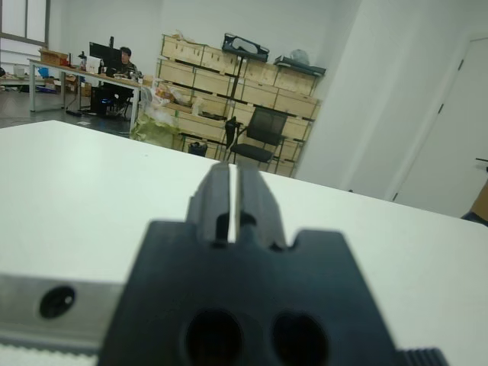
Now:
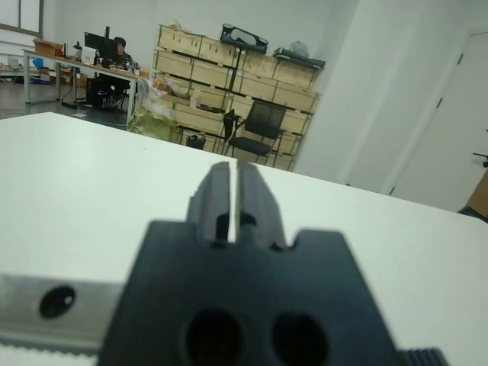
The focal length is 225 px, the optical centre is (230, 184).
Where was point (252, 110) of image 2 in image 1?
[254, 117]
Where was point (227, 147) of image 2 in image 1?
[229, 154]
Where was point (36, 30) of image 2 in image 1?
[42, 40]
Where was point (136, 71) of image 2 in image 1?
[140, 79]
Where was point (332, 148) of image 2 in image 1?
[333, 154]
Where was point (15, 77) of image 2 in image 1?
[21, 86]
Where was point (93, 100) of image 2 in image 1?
[97, 108]
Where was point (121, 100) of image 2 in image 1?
[125, 108]
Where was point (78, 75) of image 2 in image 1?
[83, 83]
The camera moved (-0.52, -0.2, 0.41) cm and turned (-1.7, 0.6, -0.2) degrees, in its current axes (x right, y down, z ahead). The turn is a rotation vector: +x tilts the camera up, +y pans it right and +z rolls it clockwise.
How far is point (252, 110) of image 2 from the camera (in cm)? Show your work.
Match in image 1: (254, 117)
Lens distortion: small
Corrected for the turn = (254, 117) rotated by (1.7, -0.6, 0.2) degrees = (252, 110)
Parallax in x = 252 - 252 = 0 px, too small to triangulate
Depth by eye: about 243.3 cm
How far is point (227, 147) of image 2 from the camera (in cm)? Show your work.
Match in image 1: (229, 154)
Lens distortion: small
Corrected for the turn = (229, 154) rotated by (1.7, -0.6, 0.2) degrees = (227, 147)
Parallax in x = 227 - 227 = 0 px, too small to triangulate
Depth by eye: about 242.4 cm
